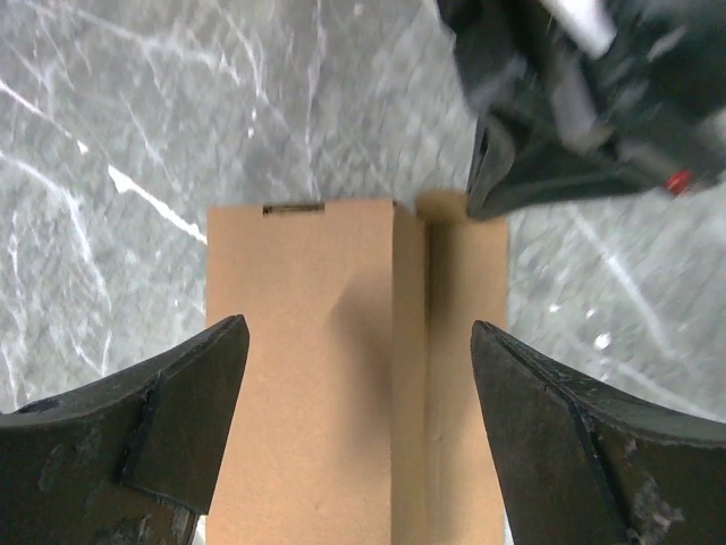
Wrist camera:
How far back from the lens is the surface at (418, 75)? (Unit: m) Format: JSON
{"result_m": 0.245}
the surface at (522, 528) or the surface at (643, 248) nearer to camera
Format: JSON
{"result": "surface at (522, 528)"}
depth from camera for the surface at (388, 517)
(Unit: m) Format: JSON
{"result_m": 0.183}
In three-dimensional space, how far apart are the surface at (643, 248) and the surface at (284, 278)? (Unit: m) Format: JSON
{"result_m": 0.180}
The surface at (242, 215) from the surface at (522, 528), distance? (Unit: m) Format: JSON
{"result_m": 0.164}
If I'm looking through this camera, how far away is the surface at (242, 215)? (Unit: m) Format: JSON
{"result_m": 0.206}
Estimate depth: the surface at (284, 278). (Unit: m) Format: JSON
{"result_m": 0.201}
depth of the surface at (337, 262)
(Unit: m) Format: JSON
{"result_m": 0.194}
